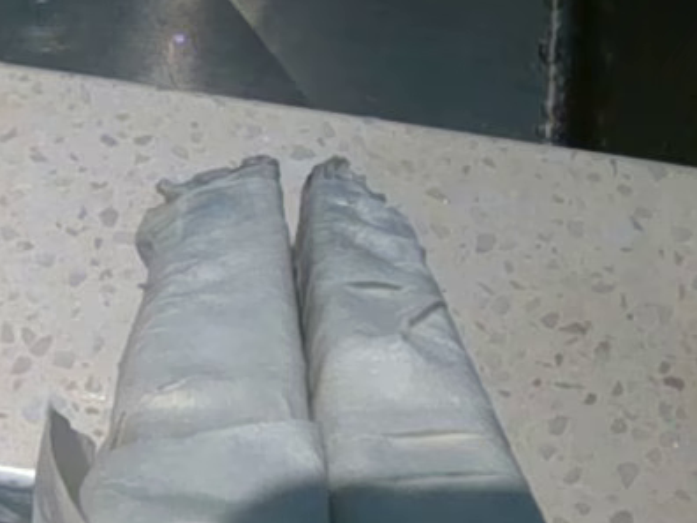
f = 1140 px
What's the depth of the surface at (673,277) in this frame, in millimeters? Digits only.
265

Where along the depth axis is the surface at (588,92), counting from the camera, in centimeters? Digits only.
53.4

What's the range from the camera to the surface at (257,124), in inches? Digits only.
10.5

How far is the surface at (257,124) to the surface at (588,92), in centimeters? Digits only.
29.9

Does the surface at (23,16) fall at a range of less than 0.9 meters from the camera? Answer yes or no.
Yes.

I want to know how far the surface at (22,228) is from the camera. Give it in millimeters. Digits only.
249

